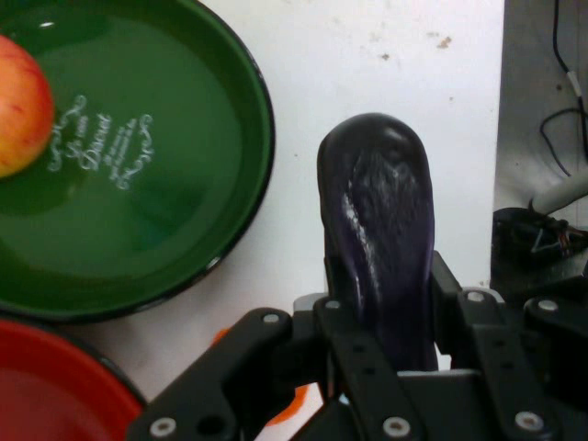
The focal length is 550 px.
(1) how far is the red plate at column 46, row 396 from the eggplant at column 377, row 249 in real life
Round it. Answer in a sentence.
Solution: The estimated distance from the red plate at column 46, row 396 to the eggplant at column 377, row 249 is 22 cm.
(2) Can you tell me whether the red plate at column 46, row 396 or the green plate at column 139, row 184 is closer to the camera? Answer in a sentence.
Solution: Depth-wise, of the red plate at column 46, row 396 and the green plate at column 139, row 184, the nearer is the red plate.
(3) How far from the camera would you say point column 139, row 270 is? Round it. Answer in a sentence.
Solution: In this image, the depth of point column 139, row 270 is roughly 33 cm.
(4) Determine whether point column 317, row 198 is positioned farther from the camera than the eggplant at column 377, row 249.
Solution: Yes
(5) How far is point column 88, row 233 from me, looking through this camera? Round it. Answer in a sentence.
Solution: The distance between the camera and point column 88, row 233 comes out to 34 cm.
